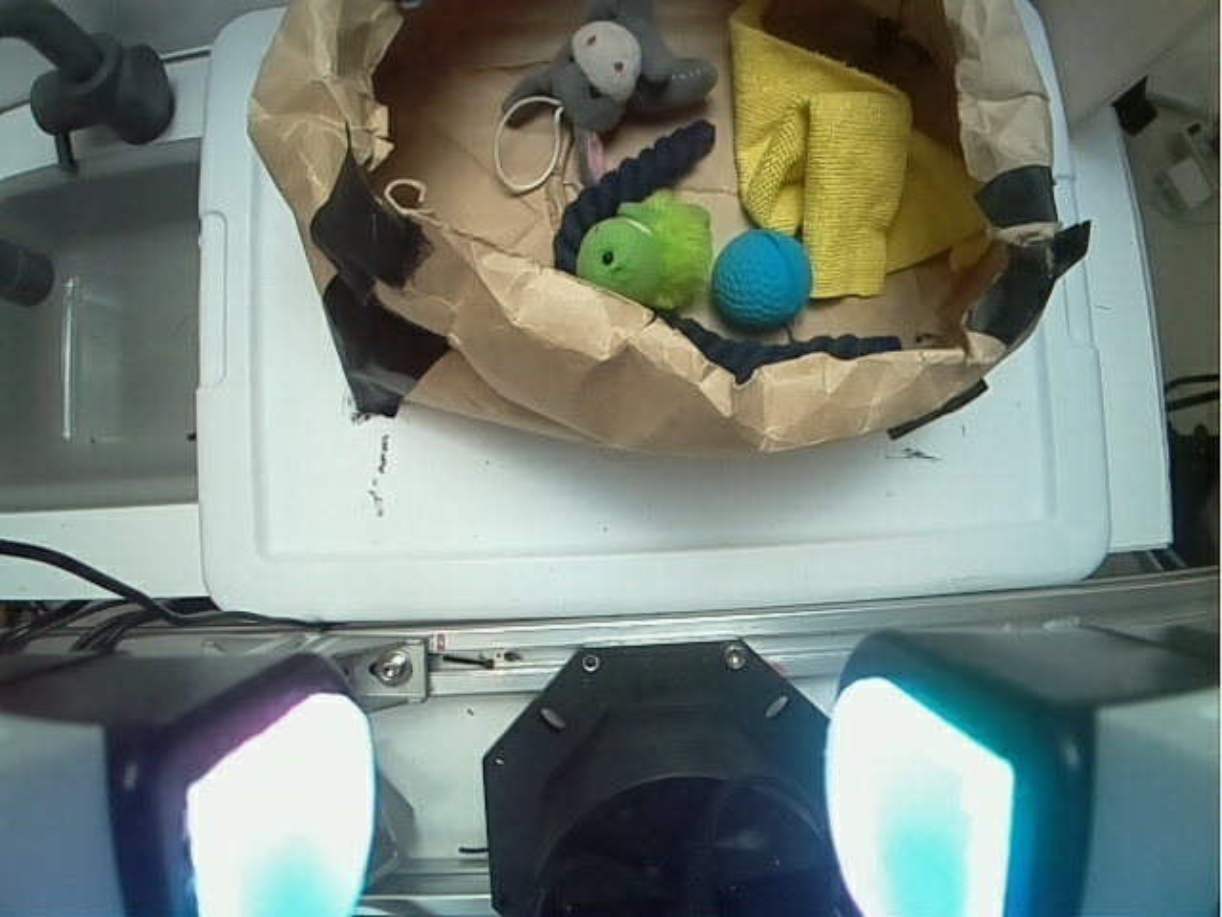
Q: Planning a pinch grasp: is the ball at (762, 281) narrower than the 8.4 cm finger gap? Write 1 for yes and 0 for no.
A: 1
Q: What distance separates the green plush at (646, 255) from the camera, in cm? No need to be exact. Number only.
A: 25
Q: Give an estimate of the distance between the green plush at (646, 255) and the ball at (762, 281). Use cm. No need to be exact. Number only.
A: 5
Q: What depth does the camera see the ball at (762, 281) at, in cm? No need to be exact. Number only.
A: 25
